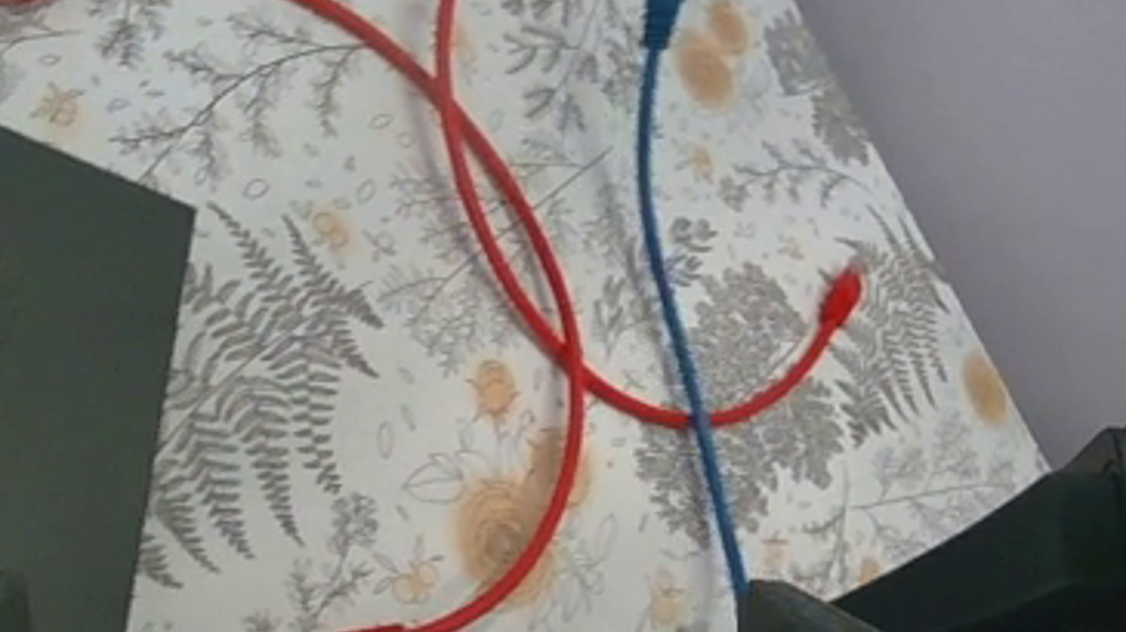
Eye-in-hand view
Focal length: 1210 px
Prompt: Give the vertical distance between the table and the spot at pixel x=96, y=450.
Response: Approx. 24 mm

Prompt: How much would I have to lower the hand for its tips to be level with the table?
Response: Approx. 189 mm

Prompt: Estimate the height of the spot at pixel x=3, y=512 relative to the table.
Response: Approx. 25 mm

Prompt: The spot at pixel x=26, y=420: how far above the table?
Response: Approx. 25 mm

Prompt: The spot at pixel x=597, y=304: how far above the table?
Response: Approx. 0 mm

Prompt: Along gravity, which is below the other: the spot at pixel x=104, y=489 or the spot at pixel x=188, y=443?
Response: The spot at pixel x=188, y=443

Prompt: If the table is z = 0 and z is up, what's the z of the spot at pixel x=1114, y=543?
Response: Approx. 220 mm

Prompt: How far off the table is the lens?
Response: Approx. 310 mm

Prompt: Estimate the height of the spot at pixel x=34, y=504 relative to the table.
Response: Approx. 24 mm

